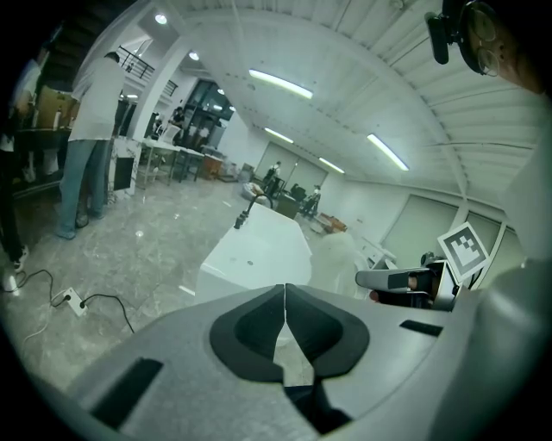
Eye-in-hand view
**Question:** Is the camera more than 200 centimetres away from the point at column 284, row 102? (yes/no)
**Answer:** yes

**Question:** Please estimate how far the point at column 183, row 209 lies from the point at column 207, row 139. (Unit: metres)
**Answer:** I'd say 5.788 metres.

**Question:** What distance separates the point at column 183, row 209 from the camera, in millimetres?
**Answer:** Roughly 1767 millimetres from the viewpoint.

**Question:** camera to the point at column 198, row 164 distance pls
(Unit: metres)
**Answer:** 3.117 metres.

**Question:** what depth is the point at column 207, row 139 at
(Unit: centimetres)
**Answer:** Looks like 542.1 centimetres.

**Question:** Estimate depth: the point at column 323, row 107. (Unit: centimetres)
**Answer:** Looks like 221.9 centimetres.

